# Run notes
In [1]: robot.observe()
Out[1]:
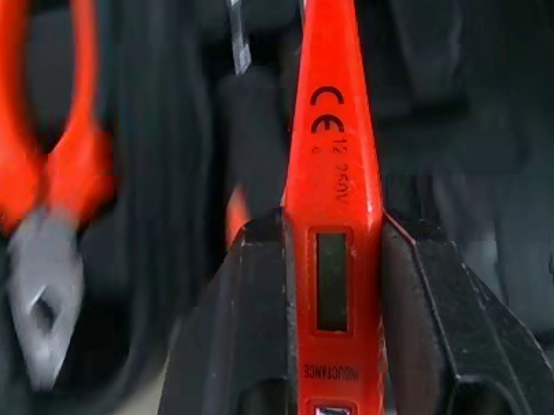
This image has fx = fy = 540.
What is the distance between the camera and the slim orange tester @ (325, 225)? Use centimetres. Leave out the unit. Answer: 9.0
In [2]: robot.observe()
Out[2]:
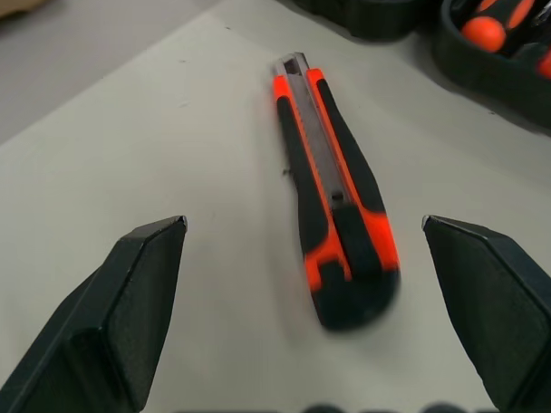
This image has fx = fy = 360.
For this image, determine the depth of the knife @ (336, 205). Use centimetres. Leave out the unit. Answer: 13.8
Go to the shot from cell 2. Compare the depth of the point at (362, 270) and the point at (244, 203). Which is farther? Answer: point at (244, 203)
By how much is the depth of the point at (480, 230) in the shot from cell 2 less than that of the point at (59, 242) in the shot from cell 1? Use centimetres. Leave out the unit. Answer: 8.2
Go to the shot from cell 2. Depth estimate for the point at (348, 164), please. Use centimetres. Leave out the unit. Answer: 14.7
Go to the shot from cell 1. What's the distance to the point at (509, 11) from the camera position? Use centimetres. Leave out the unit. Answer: 17.3
